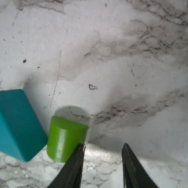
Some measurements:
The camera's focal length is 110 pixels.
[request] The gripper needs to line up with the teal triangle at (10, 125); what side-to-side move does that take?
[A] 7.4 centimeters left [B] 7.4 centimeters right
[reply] [A]
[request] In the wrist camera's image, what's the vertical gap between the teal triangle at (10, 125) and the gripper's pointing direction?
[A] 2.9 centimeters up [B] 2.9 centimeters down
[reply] [A]
